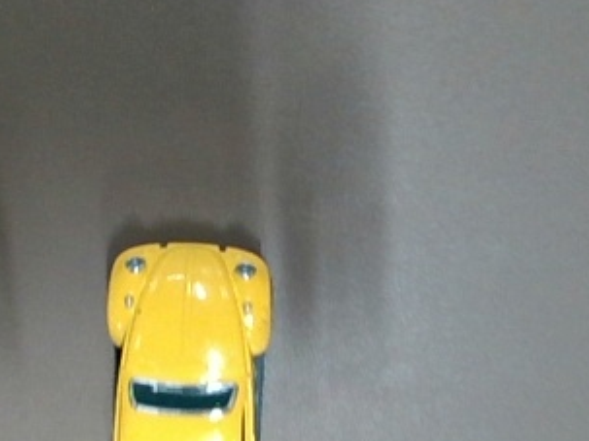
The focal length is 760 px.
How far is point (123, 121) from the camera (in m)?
0.212
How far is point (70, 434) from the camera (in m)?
0.236
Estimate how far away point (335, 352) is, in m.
0.229
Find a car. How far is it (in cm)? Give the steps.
Position in the image: (185, 420)
Edges: (113, 407), (257, 407)
Apparent size = 257 - 113 = 144 px
Actual size ~ 3.8 cm
Depth = focal length * actual size / apparent size = 760 * 3.8 / 144 = 20.1 cm
